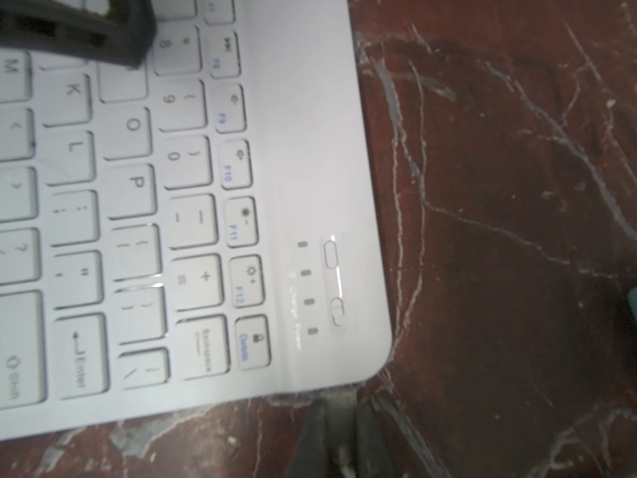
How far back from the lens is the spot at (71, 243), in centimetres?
Roughly 9.9 cm from the viewpoint.
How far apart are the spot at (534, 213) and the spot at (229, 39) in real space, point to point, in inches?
About 4.4 in, straight-line.
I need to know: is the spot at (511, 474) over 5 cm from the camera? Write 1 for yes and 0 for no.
1
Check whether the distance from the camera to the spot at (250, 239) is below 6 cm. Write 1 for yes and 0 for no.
0
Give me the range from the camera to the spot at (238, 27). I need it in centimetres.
10.3 cm or so.
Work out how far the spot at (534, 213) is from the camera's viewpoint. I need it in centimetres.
I'd estimate 10.3 cm.
